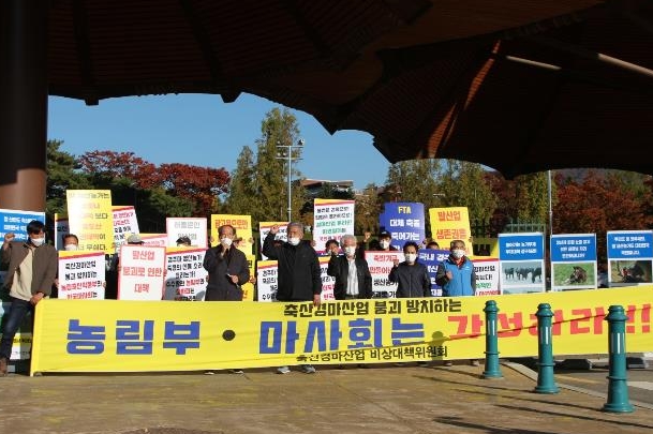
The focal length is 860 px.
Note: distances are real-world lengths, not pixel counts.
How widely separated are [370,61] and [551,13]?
16.5 feet

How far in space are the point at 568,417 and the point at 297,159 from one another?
172ft

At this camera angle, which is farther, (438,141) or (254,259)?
(438,141)

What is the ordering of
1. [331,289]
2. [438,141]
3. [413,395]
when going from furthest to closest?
[438,141]
[331,289]
[413,395]

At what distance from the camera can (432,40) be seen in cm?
1663

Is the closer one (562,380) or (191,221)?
(562,380)

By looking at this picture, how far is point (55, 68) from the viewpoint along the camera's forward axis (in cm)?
1844

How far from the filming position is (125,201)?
231 ft

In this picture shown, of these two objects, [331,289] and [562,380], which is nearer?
[562,380]

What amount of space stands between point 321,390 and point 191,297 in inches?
233

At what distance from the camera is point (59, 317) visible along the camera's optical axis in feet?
40.2

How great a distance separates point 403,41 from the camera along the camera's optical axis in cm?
1640

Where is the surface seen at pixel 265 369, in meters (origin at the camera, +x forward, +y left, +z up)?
(13.15, 0.94, -2.34)

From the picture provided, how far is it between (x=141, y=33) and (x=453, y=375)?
9.53 meters

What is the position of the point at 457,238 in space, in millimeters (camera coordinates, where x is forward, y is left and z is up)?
(19027, -2912, -477)

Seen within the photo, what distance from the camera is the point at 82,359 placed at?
12.3 metres

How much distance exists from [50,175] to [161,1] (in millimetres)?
54653

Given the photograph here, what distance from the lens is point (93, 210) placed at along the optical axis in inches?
707

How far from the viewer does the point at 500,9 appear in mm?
13896

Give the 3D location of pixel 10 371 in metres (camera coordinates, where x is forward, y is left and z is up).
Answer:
(12.39, 4.57, -2.23)

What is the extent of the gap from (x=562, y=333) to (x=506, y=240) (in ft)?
15.2

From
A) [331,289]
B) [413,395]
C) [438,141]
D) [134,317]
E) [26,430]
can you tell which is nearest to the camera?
[26,430]

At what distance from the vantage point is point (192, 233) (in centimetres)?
1947
